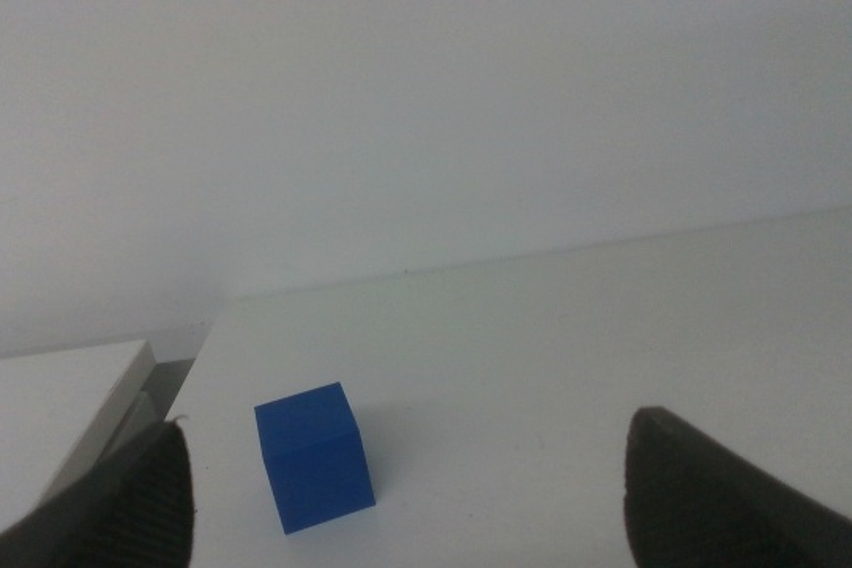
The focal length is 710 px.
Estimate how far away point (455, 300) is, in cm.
58.6
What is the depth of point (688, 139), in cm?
59.0
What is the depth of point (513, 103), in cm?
57.9
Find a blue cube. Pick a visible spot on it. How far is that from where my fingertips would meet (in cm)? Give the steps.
Where the fingertips would meet: at (415, 459), depth ≈ 11.9 cm
Blue cube: at (310, 434), depth ≈ 36.4 cm
Ahead = object depth − fingertip depth = 36.4 − 11.9 = 24.5 cm
Right of the fingertips ≈ -4.6 cm
Down from the fingertips ≈ 4.6 cm
Straight-line distance = √(ahead² + right² + down²) = √(24.5² + (-4.6)² + 4.6²) = 25.3 cm
